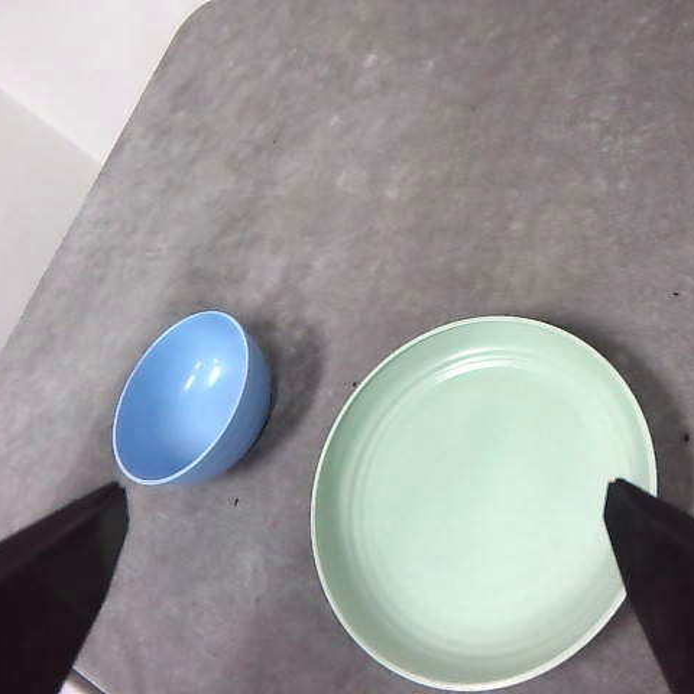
- side offset from the fingertips to the blue bowl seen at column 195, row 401 (mm; count right as positive): -138
- side offset from the fingertips to the green plate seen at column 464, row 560 (mm; count right as positive): 53
- viewer distance to the green plate (mm): 355
- the blue bowl distance along gripper axis (mm): 373
- Fingers up or down in cam image for the green plate: down
